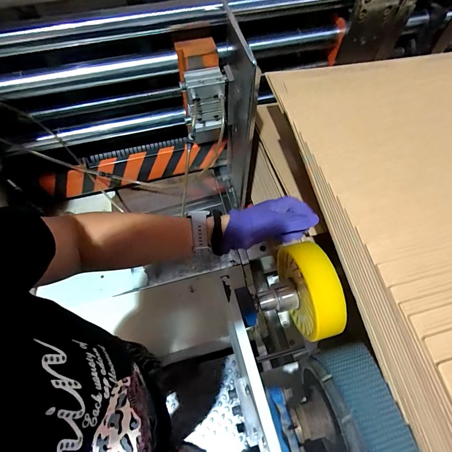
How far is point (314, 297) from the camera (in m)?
0.472
